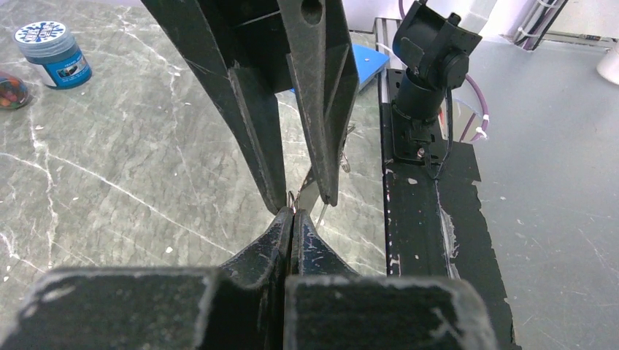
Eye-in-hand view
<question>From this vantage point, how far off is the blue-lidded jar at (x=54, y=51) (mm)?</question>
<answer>416 millimetres</answer>
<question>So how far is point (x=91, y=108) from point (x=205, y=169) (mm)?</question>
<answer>205 millimetres</answer>
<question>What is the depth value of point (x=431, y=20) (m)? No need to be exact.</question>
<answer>0.34 metres</answer>
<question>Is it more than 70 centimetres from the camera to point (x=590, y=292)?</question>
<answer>nope</answer>
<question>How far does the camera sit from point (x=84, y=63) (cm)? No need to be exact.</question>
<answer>46 centimetres</answer>
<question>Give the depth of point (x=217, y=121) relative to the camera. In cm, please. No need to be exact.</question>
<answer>44 centimetres</answer>
